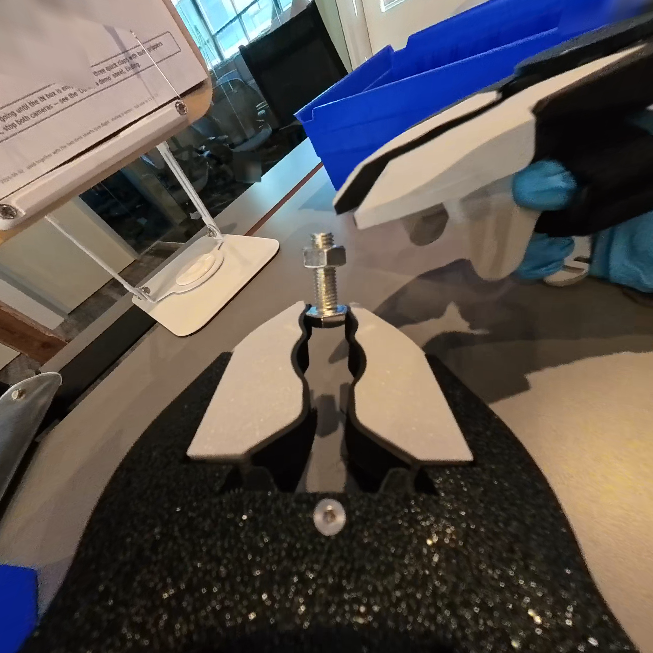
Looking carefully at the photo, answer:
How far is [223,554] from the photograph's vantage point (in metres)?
0.045

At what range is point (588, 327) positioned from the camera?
0.150m

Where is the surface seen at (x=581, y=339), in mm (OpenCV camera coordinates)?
(137, 7, 147)

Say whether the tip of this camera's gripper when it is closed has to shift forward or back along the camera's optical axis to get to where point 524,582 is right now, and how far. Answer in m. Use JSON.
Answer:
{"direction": "back", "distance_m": 0.101}

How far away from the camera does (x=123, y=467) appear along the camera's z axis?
0.199ft

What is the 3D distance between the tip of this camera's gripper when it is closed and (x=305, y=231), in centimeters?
23.9

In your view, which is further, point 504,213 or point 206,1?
point 206,1

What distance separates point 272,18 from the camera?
3.730 meters

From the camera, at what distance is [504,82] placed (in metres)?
0.130

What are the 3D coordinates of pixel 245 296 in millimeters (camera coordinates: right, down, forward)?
(-90, -34, 306)

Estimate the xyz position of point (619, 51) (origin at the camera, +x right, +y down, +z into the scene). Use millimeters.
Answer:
(96, -90, 90)

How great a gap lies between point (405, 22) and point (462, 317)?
4500 mm

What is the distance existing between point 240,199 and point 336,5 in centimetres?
425.2

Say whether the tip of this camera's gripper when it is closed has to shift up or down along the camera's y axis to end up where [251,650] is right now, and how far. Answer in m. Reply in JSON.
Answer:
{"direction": "down", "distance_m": 0.052}

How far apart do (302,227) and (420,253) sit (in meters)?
0.181

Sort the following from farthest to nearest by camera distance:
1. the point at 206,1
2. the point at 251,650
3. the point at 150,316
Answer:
the point at 206,1, the point at 150,316, the point at 251,650

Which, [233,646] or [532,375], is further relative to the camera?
[532,375]

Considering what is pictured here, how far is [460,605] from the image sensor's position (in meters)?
0.040

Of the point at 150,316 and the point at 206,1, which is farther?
the point at 206,1

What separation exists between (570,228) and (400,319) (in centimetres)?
11.4

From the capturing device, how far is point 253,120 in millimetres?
3049

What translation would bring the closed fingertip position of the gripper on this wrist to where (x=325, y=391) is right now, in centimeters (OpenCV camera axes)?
(-0.1, 5.4, 4.3)

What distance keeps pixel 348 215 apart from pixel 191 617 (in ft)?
1.144

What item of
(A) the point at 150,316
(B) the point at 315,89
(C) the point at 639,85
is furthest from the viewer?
(B) the point at 315,89

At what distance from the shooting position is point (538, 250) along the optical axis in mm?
141

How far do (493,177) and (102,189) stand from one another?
159.97 inches

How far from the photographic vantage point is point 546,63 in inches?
4.44
